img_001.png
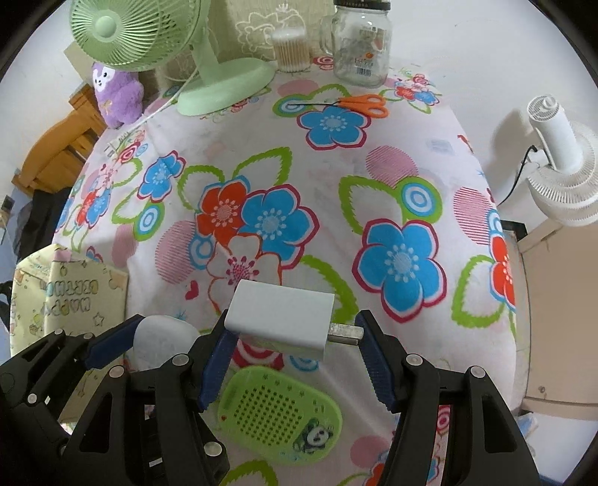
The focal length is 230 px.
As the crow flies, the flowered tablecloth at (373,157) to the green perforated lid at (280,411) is twenty-four centimetres.
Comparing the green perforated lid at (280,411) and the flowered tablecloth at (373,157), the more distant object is the flowered tablecloth.
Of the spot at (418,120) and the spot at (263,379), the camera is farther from the spot at (418,120).
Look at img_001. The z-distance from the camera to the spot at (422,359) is seven centimetres.
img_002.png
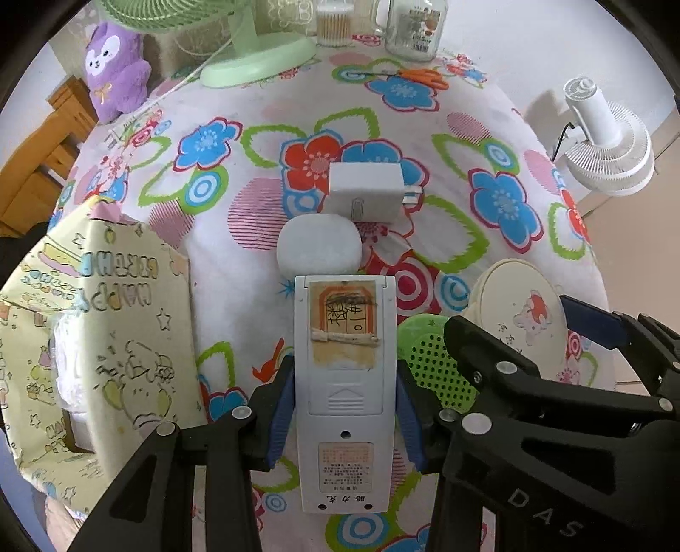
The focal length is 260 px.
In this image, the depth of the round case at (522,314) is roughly eleven centimetres.
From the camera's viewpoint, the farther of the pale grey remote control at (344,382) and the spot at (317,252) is the spot at (317,252).
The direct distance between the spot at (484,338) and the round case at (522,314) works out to five centimetres.
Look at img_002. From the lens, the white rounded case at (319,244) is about fifteen centimetres away.
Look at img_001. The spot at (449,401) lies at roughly six centimetres from the camera.
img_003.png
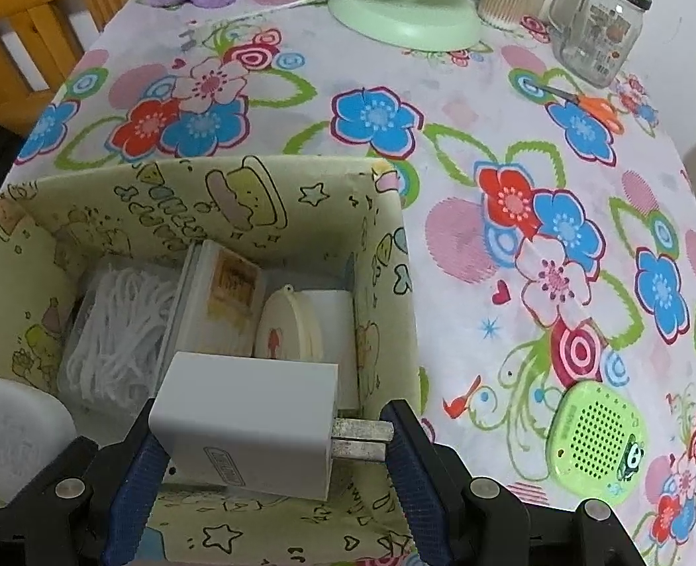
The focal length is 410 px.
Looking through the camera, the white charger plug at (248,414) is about nine centimetres away.
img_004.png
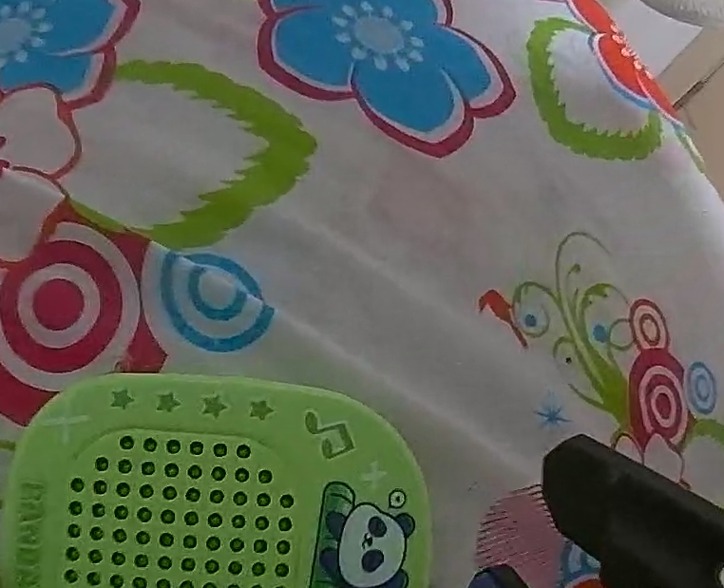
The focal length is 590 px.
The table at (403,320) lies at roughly fourteen centimetres from the camera.
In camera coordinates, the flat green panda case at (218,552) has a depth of ten centimetres.
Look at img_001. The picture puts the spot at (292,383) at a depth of fourteen centimetres.
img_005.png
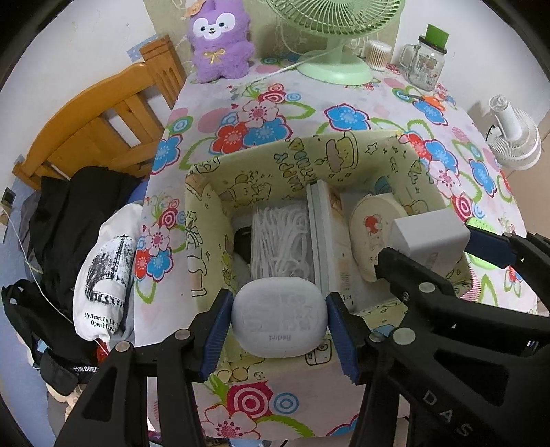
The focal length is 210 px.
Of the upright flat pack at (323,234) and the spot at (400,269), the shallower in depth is the spot at (400,269).
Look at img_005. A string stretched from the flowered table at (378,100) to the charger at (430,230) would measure thirty-six centimetres.
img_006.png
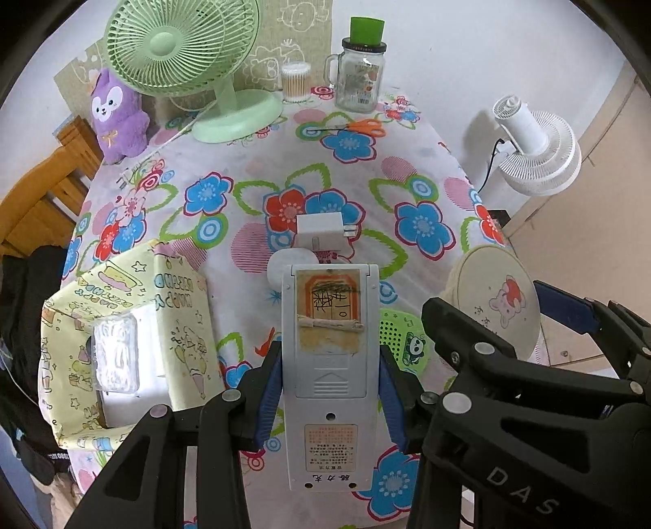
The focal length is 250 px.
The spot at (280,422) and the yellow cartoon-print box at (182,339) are twelve centimetres apart.
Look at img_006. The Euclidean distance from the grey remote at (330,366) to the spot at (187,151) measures forty-two centimetres.
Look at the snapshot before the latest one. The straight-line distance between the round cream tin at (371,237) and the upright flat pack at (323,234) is four centimetres.
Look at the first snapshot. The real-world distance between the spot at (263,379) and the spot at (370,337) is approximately nine centimetres.
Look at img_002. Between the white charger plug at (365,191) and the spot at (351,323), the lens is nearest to the spot at (351,323).
